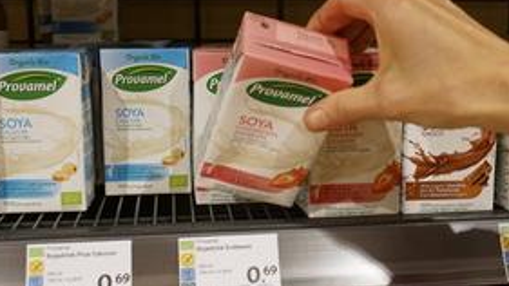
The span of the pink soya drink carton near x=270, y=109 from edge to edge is 73 millimeters.
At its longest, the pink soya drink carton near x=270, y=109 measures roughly 114 millimeters.
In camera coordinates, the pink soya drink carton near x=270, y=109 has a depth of 659 millimeters.
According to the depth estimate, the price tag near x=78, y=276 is 660 millimeters from the camera.
